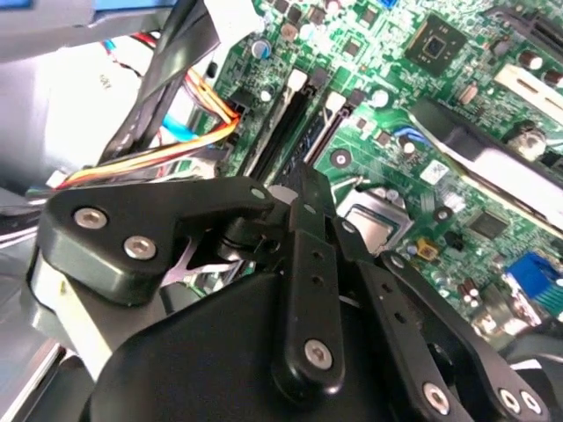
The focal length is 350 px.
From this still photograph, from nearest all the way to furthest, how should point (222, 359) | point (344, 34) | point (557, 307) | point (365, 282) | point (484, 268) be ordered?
point (222, 359) < point (365, 282) < point (344, 34) < point (557, 307) < point (484, 268)

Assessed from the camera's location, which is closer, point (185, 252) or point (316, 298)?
point (316, 298)

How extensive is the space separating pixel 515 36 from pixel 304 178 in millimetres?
120

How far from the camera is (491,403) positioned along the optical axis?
79mm

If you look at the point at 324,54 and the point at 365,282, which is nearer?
the point at 365,282

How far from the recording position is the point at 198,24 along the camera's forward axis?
11.0 cm

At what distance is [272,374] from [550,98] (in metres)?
0.183

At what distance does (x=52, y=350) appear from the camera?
0.164 metres

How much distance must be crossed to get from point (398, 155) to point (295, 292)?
0.470 feet

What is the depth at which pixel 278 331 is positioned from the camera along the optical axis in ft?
0.231

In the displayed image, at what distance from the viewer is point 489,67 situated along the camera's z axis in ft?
0.556

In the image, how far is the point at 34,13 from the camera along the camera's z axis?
0.062 metres

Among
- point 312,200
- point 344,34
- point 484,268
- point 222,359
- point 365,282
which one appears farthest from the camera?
point 484,268

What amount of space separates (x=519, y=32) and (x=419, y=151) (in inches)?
2.71

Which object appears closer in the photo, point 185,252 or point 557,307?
point 185,252

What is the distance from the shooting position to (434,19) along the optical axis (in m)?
0.160

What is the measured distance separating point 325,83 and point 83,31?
4.71 inches

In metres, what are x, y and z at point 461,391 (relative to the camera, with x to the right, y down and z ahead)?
(0.047, 0.048, 0.090)

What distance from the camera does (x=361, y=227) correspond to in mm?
216

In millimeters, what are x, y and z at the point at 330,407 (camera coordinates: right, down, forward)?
(9, 37, 64)

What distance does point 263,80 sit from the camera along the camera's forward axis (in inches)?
7.01

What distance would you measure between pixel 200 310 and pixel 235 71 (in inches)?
5.47

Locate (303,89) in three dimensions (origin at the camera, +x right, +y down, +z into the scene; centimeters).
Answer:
(1.1, -5.7, 16.6)
